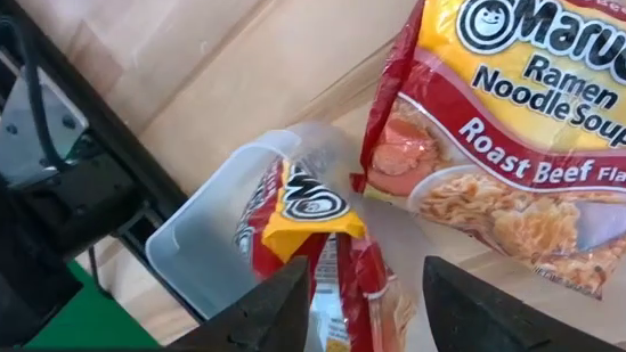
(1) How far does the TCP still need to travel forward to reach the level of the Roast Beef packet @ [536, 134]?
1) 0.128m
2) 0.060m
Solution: 2
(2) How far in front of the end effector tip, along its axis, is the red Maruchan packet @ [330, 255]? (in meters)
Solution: 0.015m
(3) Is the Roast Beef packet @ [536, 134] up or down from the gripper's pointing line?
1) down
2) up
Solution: 2
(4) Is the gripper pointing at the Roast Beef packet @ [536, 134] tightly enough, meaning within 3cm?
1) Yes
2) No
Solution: 2
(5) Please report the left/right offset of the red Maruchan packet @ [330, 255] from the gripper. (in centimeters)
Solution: Left 1.1cm
